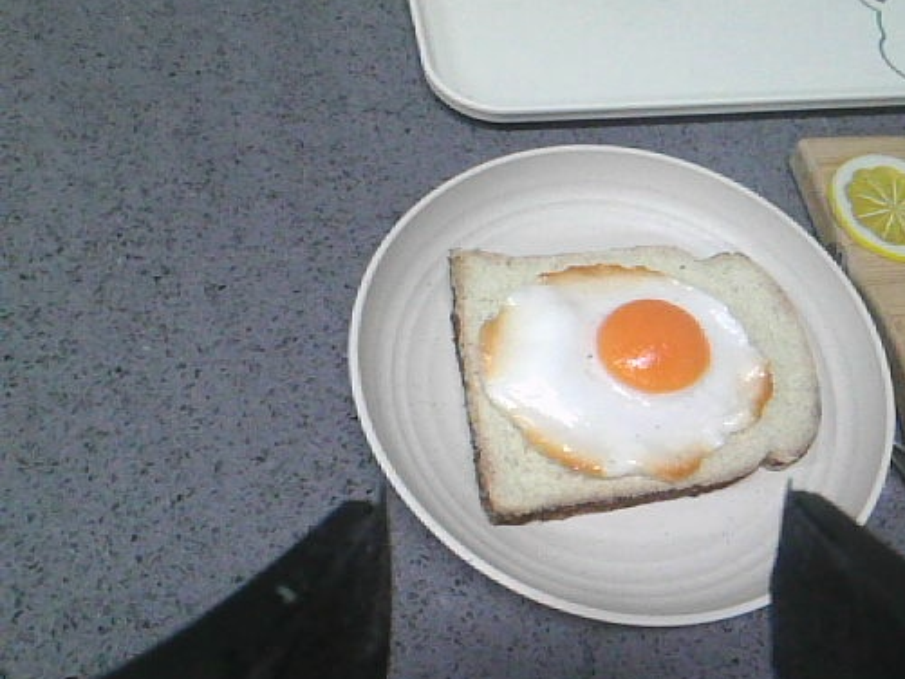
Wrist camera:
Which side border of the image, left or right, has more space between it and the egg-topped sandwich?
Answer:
left
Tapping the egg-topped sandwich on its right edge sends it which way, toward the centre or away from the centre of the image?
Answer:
toward the centre
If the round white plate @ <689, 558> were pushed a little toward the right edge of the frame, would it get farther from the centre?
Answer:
yes
